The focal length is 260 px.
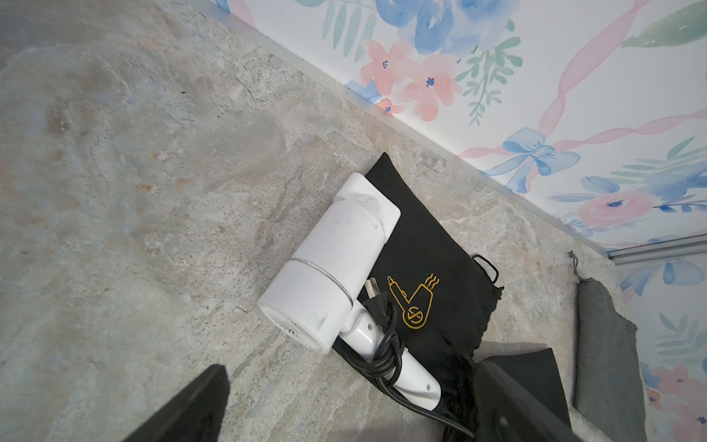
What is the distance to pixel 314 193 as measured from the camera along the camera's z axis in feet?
0.940

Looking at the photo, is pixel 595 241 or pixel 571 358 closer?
pixel 571 358

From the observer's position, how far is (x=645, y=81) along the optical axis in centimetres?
32.9

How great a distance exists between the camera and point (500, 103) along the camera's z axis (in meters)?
0.379

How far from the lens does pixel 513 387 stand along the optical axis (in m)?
0.076

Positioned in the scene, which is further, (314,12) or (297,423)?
(314,12)

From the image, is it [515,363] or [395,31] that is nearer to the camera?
[395,31]

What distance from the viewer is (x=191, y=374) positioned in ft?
0.625

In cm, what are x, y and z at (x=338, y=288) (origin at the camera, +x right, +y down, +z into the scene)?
(-1.1, 4.9, 19.6)

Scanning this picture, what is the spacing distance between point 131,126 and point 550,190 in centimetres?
66.0

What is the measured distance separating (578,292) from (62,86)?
0.787 m

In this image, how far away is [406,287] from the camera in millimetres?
308

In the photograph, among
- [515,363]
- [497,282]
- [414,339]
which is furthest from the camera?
[497,282]

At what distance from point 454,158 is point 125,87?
0.427 metres

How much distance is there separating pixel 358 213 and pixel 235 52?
224 mm

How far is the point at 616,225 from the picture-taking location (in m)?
0.595

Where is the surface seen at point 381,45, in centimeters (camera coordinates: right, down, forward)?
(3.5, -20.7, 33.0)

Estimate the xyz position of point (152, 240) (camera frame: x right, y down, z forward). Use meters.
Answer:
(-0.159, 0.014, 0.204)

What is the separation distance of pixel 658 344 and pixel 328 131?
2.889ft

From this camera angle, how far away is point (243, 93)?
280 millimetres

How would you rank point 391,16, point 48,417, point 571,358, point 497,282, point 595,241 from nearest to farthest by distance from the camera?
point 48,417, point 391,16, point 497,282, point 571,358, point 595,241

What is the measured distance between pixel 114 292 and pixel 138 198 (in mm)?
69

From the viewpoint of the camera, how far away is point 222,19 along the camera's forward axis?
300 millimetres
